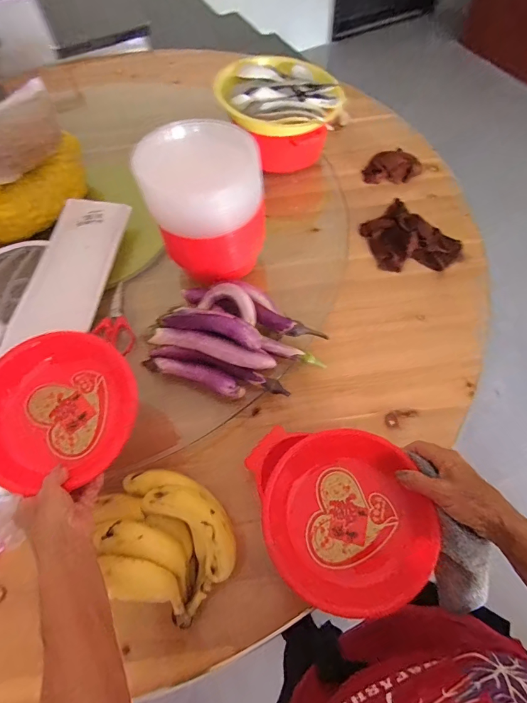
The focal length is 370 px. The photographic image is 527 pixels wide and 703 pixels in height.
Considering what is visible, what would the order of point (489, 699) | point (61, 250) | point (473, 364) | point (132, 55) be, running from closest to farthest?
point (489, 699)
point (473, 364)
point (61, 250)
point (132, 55)

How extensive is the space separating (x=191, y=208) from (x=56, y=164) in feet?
1.191

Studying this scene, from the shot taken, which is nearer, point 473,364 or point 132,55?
point 473,364

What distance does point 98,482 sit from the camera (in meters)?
0.437

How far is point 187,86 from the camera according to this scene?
1.103m

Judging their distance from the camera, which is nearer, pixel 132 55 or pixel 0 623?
pixel 0 623

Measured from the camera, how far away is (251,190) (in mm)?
539

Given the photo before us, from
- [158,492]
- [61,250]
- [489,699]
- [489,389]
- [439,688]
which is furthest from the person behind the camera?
[489,389]

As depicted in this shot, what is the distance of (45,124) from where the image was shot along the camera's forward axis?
25.64 inches

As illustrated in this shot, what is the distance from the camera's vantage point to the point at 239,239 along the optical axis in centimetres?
60.9

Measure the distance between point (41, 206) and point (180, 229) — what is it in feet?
1.170

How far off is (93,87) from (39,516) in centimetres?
124.8

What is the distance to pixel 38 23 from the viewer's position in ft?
3.506

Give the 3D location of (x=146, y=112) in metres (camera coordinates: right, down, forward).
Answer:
(-0.364, -0.744, 1.159)

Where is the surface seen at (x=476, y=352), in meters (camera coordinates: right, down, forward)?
(0.344, 0.002, 0.603)

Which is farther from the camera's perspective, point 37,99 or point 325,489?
point 37,99

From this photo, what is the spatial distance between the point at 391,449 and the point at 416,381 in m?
0.204

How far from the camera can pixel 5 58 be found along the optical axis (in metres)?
1.074

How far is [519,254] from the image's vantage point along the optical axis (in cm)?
137.3

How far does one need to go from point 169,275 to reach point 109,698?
1.990 feet

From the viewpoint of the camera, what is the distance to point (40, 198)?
2.270 feet

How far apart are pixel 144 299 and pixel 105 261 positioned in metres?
0.101

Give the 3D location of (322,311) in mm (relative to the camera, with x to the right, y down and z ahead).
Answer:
(105, -70, 658)
